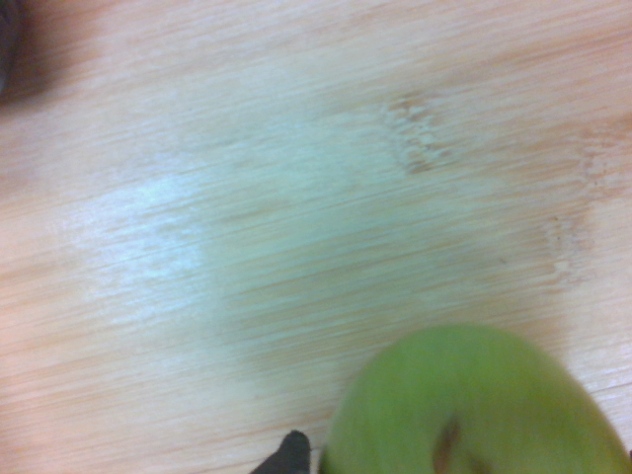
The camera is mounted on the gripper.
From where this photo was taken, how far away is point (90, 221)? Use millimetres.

I'd say 134 mm.

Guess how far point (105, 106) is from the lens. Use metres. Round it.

0.13 m or so.

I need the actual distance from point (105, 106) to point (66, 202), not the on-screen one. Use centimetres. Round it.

Around 2 cm, point to point.

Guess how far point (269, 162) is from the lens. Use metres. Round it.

Roughly 0.13 m from the viewpoint.

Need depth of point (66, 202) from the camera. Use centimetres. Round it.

It's 13 cm away.

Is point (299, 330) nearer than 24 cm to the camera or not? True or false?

True.

